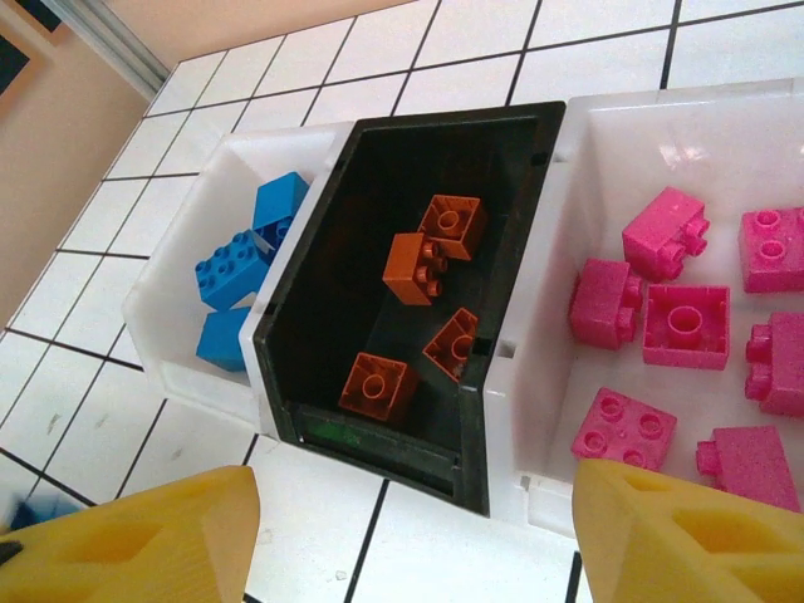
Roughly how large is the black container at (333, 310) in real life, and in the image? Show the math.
Actual size ~ 18.1 cm
Edges: (363, 466), (429, 114)
Size in the image = sqrt((429 - 363)**2 + (466 - 114)**2) = 358 px
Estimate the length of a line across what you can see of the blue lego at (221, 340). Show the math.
Actual size ~ 3.7 cm
Edges: (219, 366), (224, 310)
Size in the image = sqrt((224 - 219)**2 + (366 - 310)**2) = 56 px
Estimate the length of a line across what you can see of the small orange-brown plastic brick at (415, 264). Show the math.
Actual size ~ 4.3 cm
Edges: (407, 304), (423, 233)
Size in the image = sqrt((423 - 407)**2 + (304 - 233)**2) = 73 px
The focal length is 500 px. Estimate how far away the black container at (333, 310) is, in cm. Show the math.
Depth = focal length * actual size / size in the image = 500 * 18.1 / 358 = 25.3 cm
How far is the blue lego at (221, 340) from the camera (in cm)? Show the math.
Depth = focal length * actual size / size in the image = 500 * 3.7 / 56 = 33.0 cm
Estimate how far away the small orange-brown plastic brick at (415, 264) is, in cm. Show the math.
Depth = focal length * actual size / size in the image = 500 * 4.3 / 73 = 29.5 cm
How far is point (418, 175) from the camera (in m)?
0.29
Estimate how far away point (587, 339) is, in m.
0.23
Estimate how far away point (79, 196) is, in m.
0.64
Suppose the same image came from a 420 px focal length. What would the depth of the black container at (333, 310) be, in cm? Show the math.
Depth = focal length * actual size / size in the image = 420 * 18.1 / 358 = 21.2 cm
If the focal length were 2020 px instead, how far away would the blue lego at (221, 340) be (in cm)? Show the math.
Depth = focal length * actual size / size in the image = 2020 * 3.7 / 56 = 133.5 cm
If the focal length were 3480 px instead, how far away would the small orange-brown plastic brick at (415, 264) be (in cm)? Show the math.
Depth = focal length * actual size / size in the image = 3480 * 4.3 / 73 = 205.0 cm
